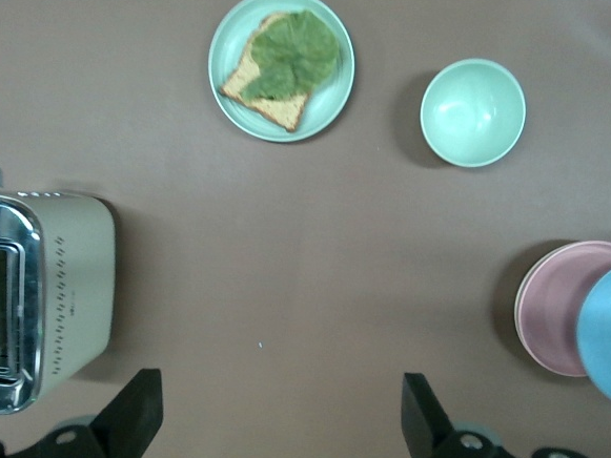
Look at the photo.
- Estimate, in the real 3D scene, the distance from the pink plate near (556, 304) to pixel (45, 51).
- I get 81.3 cm.
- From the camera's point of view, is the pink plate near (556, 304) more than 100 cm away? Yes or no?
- No
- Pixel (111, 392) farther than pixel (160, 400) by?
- Around 48.2 cm deeper.
